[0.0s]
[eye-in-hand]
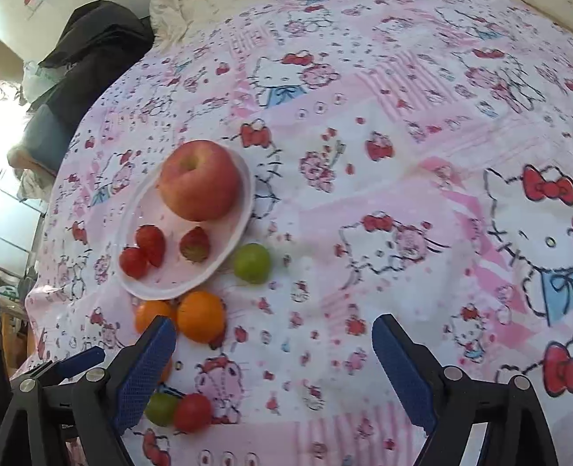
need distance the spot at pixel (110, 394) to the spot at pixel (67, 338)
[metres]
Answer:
about 0.349 meters
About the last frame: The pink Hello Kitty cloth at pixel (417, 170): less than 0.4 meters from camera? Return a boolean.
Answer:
true
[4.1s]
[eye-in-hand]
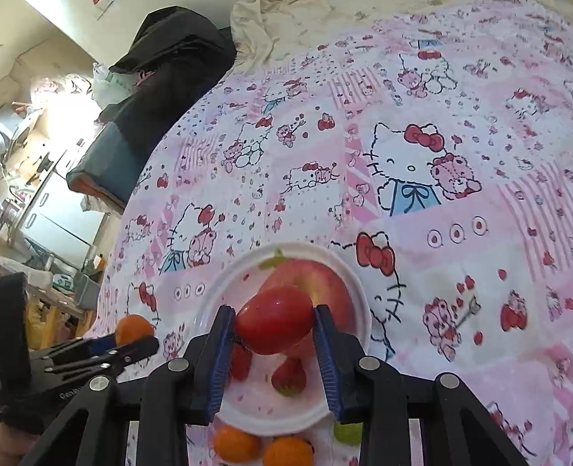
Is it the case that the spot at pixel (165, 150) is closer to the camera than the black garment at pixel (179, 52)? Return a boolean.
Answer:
true
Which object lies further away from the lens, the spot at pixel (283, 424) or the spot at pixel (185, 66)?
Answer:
the spot at pixel (185, 66)
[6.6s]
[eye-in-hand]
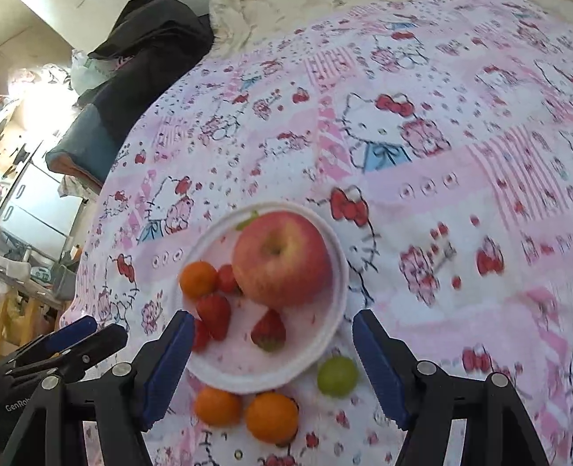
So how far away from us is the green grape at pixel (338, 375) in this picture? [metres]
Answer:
about 0.178 meters
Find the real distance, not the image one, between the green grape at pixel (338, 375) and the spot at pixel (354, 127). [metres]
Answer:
about 0.258 meters
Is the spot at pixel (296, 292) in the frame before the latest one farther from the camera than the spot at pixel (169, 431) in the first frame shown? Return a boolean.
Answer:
false
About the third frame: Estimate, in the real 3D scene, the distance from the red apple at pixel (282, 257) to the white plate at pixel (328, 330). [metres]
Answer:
about 0.069 meters
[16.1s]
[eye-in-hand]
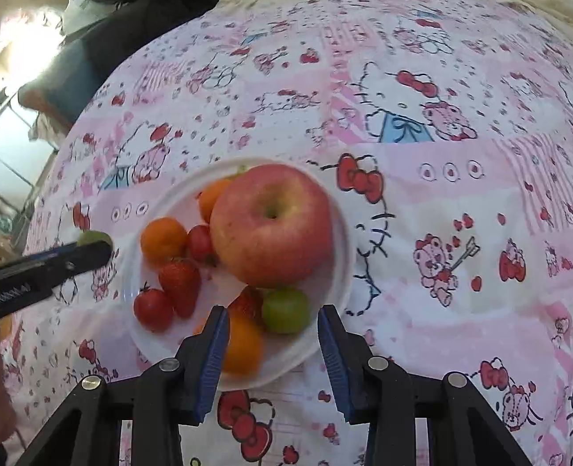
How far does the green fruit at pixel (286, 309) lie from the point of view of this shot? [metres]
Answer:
about 0.168 meters
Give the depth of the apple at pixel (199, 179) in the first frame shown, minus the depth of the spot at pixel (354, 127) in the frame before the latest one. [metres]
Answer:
-0.059 meters
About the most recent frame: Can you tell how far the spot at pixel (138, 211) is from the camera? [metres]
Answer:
about 0.262 meters
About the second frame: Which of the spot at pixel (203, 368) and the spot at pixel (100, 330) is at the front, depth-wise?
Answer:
the spot at pixel (203, 368)
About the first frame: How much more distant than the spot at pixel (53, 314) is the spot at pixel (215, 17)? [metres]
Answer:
about 0.421 meters
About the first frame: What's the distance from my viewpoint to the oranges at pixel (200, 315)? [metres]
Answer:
about 0.204 meters
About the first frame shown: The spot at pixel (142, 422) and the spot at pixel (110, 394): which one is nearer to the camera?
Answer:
the spot at pixel (110, 394)
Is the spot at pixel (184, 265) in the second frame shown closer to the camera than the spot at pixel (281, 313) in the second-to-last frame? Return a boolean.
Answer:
false
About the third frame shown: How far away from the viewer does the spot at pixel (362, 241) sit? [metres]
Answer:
about 0.241 meters
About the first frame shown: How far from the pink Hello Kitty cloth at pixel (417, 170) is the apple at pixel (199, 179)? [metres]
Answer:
about 0.190 meters
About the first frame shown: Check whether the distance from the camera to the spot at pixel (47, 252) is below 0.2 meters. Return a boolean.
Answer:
false
